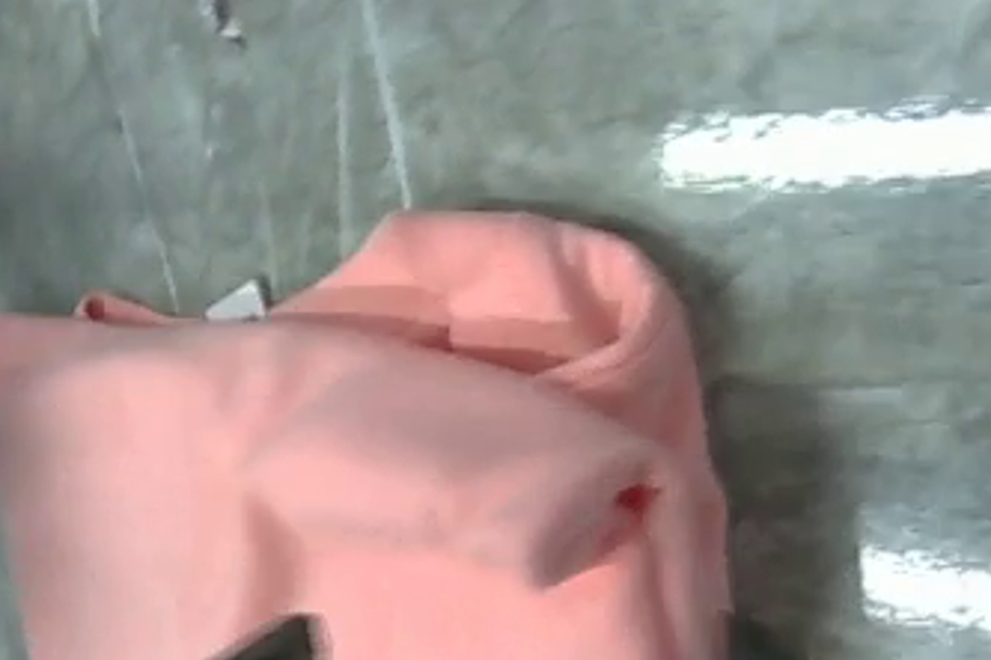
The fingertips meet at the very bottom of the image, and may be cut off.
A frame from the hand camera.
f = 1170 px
Aligning the TCP with the pink cloth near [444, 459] requires a shift to the left.
The camera is separated from the pink cloth by 18.3 centimetres.
